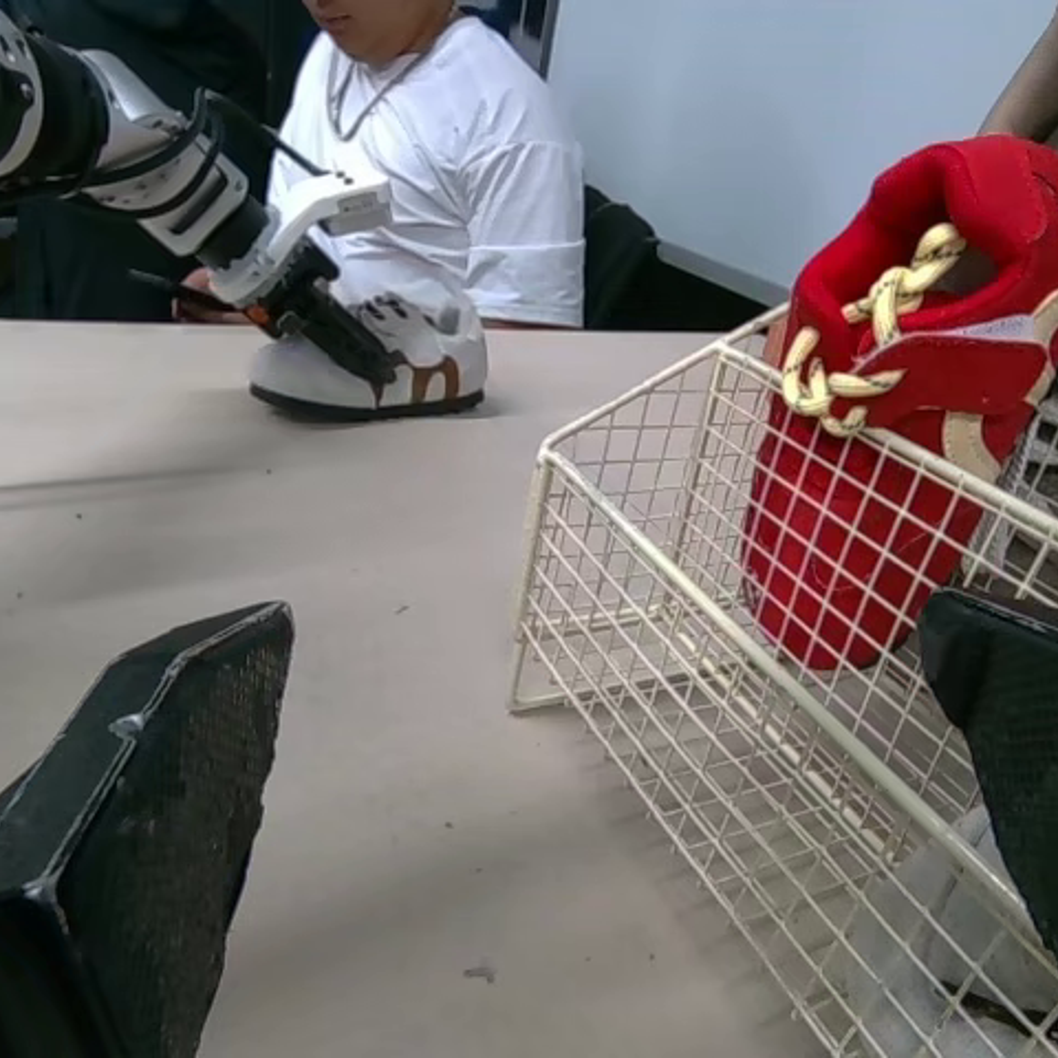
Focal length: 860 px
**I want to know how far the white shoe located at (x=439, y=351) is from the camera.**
~55.0 cm

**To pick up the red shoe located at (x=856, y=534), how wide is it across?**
~7.1 cm

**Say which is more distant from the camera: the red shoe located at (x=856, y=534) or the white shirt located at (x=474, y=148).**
the white shirt

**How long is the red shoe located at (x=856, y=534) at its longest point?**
~15.6 cm

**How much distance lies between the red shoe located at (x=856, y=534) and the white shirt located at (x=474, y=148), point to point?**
~84.4 cm

